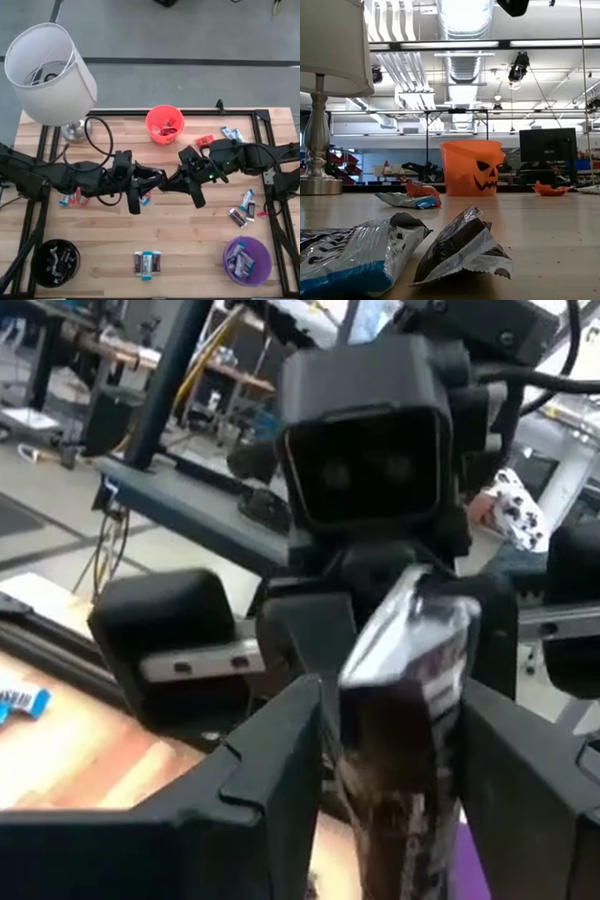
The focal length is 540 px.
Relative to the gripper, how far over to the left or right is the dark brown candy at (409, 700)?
0.001 m to the right
